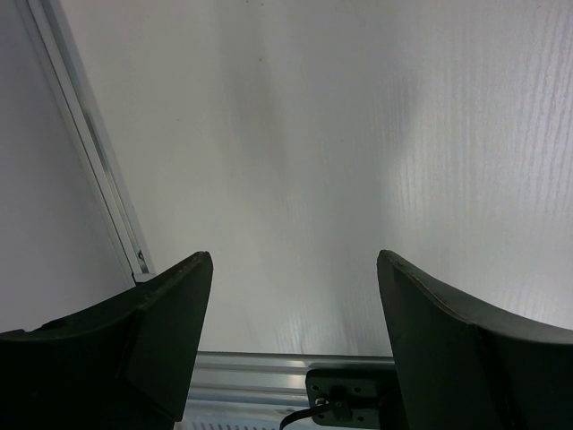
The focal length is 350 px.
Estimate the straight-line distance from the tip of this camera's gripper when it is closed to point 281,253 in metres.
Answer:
0.145

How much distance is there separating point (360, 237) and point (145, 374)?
0.209 meters

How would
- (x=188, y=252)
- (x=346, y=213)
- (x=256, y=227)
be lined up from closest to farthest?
(x=346, y=213) < (x=256, y=227) < (x=188, y=252)

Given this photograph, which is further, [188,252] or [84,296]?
[84,296]

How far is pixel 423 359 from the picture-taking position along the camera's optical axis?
0.095 metres

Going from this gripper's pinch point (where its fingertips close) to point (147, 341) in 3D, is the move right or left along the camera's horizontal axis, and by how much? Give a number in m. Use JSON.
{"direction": "left", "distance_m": 0.037}

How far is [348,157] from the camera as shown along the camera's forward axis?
0.248m

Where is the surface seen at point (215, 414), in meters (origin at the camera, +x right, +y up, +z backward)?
(-0.086, -0.226, -0.394)

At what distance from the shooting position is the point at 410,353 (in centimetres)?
10.6

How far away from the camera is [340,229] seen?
273mm

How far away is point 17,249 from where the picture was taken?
0.949 ft

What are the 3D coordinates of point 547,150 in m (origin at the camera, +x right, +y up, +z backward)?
(0.164, 0.041, -0.221)

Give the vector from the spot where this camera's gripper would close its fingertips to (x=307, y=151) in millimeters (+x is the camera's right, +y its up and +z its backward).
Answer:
(11, 65, -103)

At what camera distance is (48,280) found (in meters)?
0.312

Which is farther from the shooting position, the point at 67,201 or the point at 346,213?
the point at 67,201

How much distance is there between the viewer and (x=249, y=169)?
26.7 cm

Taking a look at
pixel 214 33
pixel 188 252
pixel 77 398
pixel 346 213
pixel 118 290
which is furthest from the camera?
pixel 118 290

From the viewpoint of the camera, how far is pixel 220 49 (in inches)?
9.24

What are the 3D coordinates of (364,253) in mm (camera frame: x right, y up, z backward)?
(58, -30, -277)

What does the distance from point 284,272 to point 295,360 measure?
0.333 feet

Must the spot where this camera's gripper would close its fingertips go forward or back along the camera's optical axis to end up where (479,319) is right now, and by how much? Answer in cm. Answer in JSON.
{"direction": "back", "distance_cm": 7.3}

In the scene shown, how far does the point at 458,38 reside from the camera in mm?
205

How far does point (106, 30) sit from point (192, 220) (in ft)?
0.500

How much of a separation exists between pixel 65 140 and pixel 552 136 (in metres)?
0.376

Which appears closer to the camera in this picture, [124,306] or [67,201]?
[124,306]

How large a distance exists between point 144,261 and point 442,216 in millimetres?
277

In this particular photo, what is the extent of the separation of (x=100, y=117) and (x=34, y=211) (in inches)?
4.14
